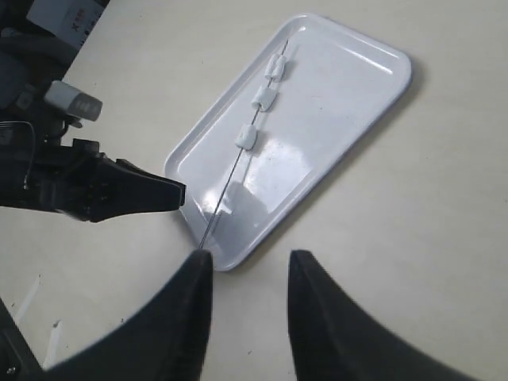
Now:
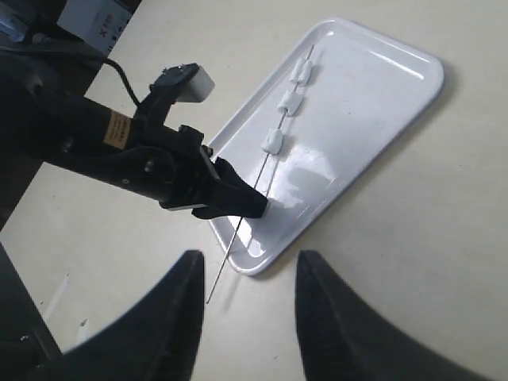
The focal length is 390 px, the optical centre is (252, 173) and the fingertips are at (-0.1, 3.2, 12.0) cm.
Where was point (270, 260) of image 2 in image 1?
[243, 257]
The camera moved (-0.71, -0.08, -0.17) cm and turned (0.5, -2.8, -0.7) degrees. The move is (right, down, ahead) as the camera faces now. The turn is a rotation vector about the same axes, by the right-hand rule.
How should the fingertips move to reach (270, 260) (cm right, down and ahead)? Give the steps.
Same point in image 1: (243, 257)
Lens distortion: small
Without the rotation = (243, 257) rotated by (-0.5, 2.8, 0.7) degrees = (261, 261)
Shift in x = 261 - 270 = -9 px, too small to triangulate
Depth: about 34.7 cm
Right of the camera = (x - centre x) * depth / focal length = (270 - 252) * 34.7 / 390 = 1.6 cm
Down from the camera = (y - centre y) * depth / focal length = (260 - 173) * 34.7 / 390 = 7.7 cm
From the fingertips = (right, down, depth) - fingertips = (1.6, 7.7, 34.7) - (-0.1, 3.2, 12.0) = (1.7, 4.5, 22.7) cm
If I closed now, would that point be between the fingertips? no
